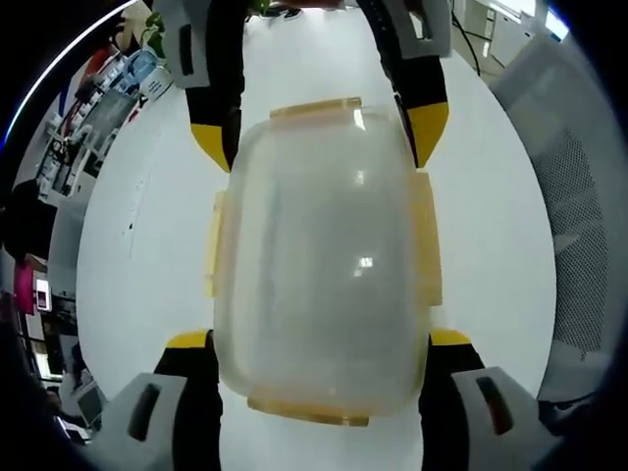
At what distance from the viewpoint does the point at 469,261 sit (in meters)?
0.135

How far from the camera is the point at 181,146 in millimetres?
257

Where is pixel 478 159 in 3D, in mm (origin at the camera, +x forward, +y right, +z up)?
(153, 161, 76)

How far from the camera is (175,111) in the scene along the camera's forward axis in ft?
1.031

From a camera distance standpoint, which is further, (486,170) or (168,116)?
(168,116)

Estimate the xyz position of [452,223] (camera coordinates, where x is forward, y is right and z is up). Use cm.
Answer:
(14.6, 11.2, 1.0)

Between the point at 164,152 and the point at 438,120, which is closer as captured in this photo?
the point at 438,120

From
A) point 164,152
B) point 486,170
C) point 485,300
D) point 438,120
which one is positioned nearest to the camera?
point 438,120

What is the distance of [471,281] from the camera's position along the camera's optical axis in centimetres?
13.1

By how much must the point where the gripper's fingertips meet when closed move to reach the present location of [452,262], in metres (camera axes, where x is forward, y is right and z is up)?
(0.015, 0.109, 0.029)

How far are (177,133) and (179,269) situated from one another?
25.3cm

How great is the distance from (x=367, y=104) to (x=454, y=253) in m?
0.179

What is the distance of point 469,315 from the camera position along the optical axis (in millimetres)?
125

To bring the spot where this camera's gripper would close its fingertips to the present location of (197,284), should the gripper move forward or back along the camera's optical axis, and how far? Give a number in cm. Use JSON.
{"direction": "forward", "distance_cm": 6.0}

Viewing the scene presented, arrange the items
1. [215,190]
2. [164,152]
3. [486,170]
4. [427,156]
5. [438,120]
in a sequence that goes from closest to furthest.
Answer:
[438,120]
[427,156]
[486,170]
[215,190]
[164,152]

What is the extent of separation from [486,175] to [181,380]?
0.852 ft

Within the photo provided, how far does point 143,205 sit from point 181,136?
0.131 meters

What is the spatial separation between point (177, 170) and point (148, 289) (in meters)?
0.174

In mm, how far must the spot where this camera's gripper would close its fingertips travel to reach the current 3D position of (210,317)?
117

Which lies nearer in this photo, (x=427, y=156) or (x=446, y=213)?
(x=427, y=156)

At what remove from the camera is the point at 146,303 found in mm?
199

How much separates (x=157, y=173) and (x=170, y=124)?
0.137 meters

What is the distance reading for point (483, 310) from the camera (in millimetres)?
122

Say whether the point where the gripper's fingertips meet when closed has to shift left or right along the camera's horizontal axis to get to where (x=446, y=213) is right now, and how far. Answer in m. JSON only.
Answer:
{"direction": "right", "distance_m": 0.110}

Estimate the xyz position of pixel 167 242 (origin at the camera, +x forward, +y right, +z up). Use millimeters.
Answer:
(211, -189, -10)

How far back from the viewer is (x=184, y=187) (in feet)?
0.740

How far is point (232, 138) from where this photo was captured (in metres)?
0.105
